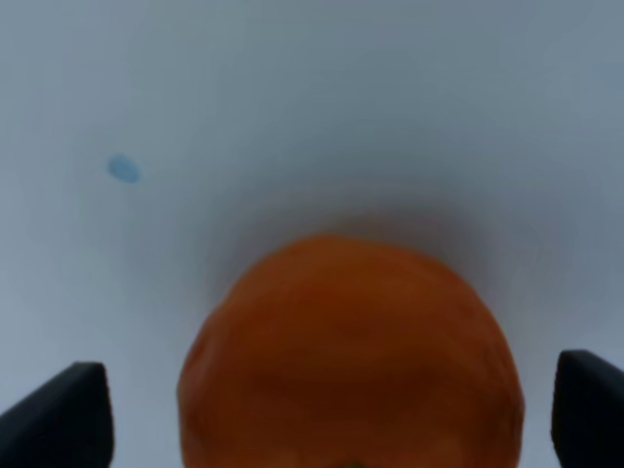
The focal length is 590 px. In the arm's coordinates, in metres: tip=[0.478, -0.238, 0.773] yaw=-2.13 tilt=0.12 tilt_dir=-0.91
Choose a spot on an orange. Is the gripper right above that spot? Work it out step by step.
Orange: pixel (352, 360)
Where the gripper would land: (334, 388)
Error right in the image: about 0.003 m
Error up in the image: about 0.009 m
Image right, in the arm's axes = (cos(yaw), sin(yaw)) = (cos(-2.13), sin(-2.13)) = (-0.531, -0.848)
Image up, in the arm's axes = (-sin(yaw), cos(yaw)) = (0.848, -0.531)
Move = error right * image right + error up * image up = 0.003 * (-0.531, -0.848) + 0.009 * (0.848, -0.531) = (0.006, -0.007) m
Goal = tip + move = (0.478, -0.238) + (0.006, -0.007) = (0.484, -0.245) m
Length of the move = sqrt(0.006^2 + (-0.007)^2) = 0.009 m
Lined up (within 0.02 m)? 0.009 < 0.02, so yes
